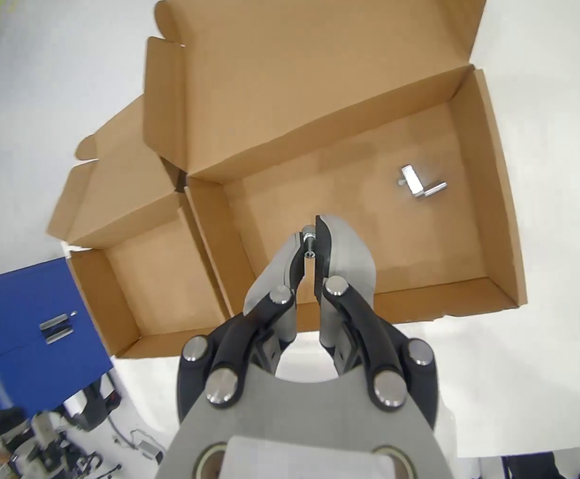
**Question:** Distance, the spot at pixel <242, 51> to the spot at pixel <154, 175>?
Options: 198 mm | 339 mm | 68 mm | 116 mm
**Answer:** 198 mm

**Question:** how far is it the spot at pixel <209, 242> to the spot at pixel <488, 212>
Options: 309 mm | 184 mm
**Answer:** 309 mm

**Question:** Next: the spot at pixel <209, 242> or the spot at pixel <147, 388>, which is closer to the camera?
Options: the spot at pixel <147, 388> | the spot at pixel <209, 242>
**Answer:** the spot at pixel <209, 242>

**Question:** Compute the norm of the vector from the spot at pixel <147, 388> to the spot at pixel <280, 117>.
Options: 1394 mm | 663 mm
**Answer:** 663 mm

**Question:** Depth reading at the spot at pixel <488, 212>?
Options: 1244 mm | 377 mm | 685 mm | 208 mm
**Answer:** 208 mm

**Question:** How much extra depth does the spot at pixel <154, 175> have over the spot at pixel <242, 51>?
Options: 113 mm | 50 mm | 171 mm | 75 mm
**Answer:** 75 mm

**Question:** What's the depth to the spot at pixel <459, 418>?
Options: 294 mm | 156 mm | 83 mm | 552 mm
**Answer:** 294 mm

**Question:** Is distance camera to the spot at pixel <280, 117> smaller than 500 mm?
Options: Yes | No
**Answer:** Yes

